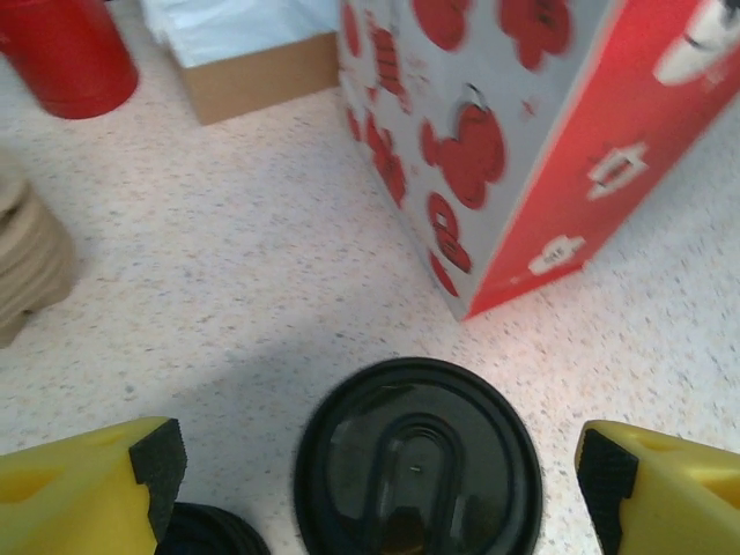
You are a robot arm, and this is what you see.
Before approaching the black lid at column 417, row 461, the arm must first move 15 mm right and 54 mm down.
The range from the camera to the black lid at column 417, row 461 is 155 mm.
